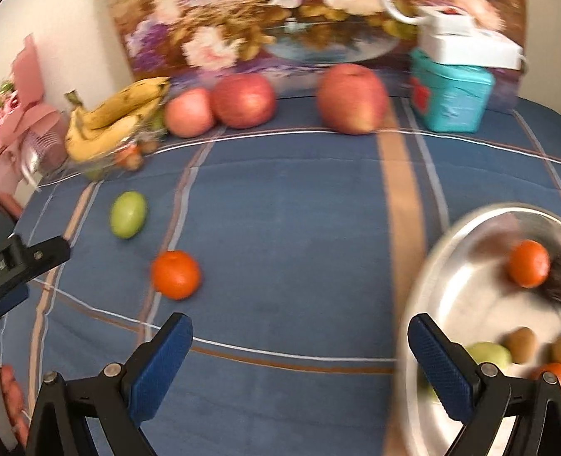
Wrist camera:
distance camera the green fruit @ (127, 214)
Reply in plain English.
Answer: It's about 22.7 cm away.
If I'm looking through this camera, how far away is the orange @ (175, 274)? Reply in plain English.
Answer: The camera is 17.4 cm from the orange @ (175, 274).
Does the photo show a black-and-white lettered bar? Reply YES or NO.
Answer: NO
Where in the image can you see the metal bowl?
Answer: (438, 256)
